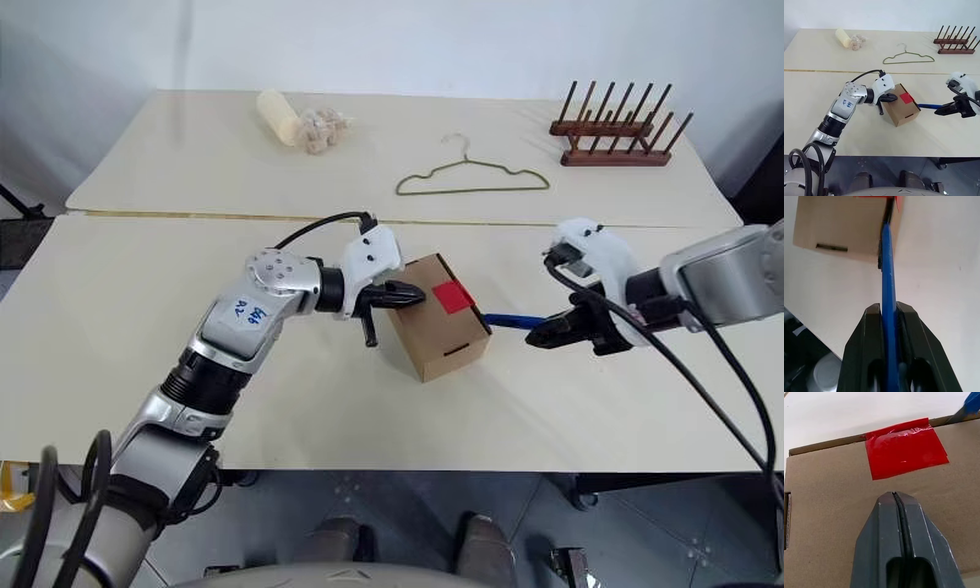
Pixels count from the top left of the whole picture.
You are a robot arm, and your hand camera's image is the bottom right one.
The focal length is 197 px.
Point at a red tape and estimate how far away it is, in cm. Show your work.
Position in the image: (904, 448)
Endpoints: (868, 457), (939, 439)
Span in the image = √((939 − 868)² + (457 − 439)²) = 73 px
Actual span ≈ 4.7 cm
Depth = focal length × actual span ÷ span in the image = 197 × 4.7 ÷ 73 = 12.7 cm
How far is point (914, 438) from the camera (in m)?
0.127
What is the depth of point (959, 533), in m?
0.092
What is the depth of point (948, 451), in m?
0.119
